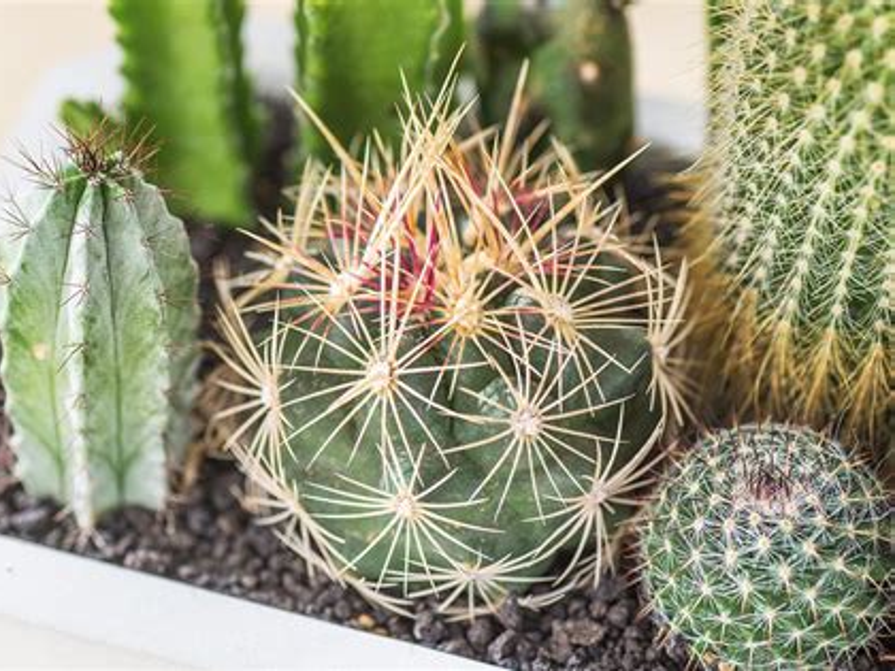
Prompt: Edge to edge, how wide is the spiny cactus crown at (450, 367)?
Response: Close to 0.073 m.

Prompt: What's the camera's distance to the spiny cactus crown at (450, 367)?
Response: That's 0.375 m.

